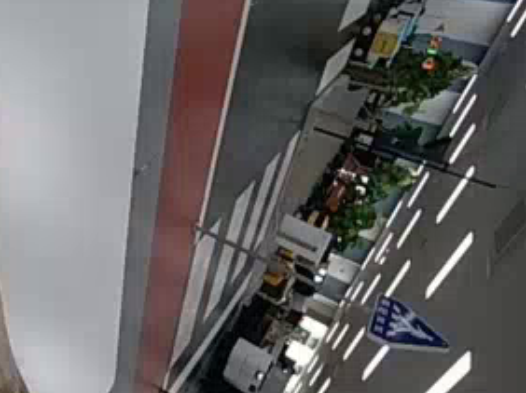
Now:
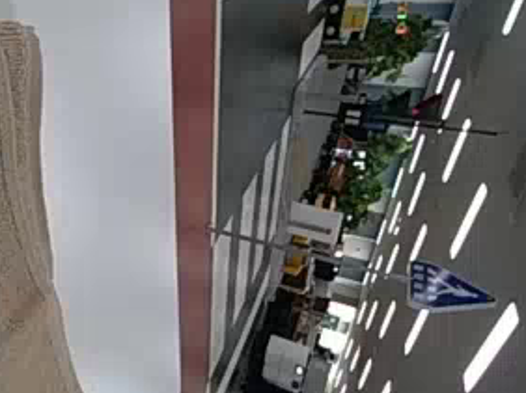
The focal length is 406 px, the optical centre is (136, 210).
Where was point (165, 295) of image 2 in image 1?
[108, 293]
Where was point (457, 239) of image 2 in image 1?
[435, 280]
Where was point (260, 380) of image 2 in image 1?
[219, 378]
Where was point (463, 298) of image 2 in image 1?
[419, 339]
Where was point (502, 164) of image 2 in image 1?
[493, 217]
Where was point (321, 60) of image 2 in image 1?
[343, 80]
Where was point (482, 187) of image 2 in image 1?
[469, 235]
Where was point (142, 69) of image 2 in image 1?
[108, 103]
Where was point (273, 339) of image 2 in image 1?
[240, 342]
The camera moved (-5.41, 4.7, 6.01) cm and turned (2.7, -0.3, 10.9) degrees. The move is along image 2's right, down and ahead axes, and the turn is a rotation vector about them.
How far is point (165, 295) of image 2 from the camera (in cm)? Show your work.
Match in image 1: (108, 293)
Lens distortion: small
Corrected for the turn = (108, 293) rotated by (-2.7, 0.3, -10.9) degrees = (128, 317)
Parallax in x = 128 - 165 = -37 px
Pixels from centre = 128 - 136 = -8 px
Depth = (focal length * move right - pixels from centre * move ahead) / parallax = (406 * (-5.41) - (-8) * 6.01) / (-37) = (-2196.46 - (-48.08)) / (-37) = -2148.38 / (-37) = 58.1 cm
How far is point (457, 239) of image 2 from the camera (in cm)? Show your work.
Match in image 1: (435, 280)
Lens distortion: too large to triangulate
Depth by eye ~ 590.9 cm
